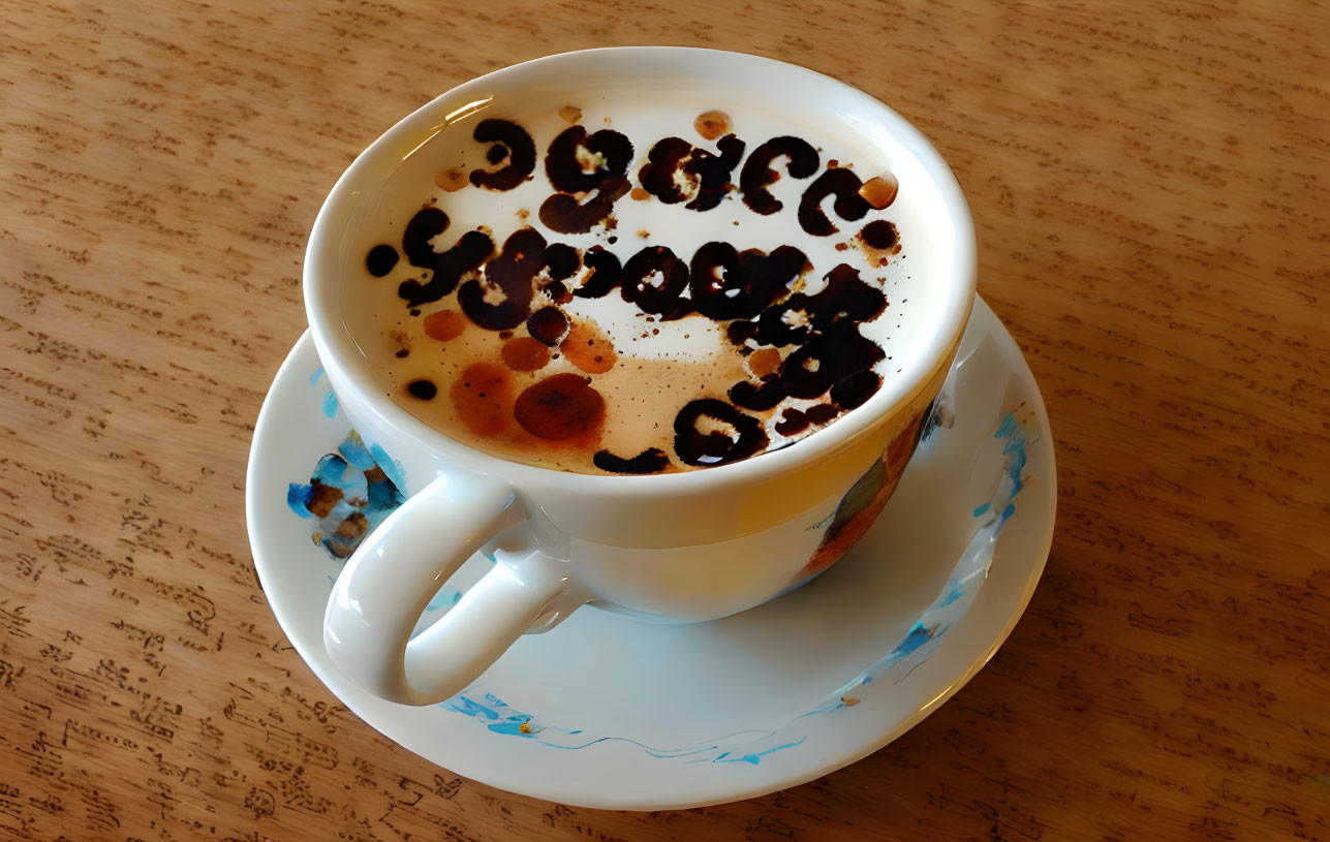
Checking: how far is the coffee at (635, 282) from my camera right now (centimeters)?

about 25.4 centimeters

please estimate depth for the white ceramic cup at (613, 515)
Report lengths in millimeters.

about 218 millimeters

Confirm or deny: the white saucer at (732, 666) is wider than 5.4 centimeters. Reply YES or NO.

YES

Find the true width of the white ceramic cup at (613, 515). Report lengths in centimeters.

about 11.9 centimeters

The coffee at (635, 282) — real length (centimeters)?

about 9.7 centimeters

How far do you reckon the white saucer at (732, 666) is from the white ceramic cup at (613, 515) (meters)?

about 0.055 meters

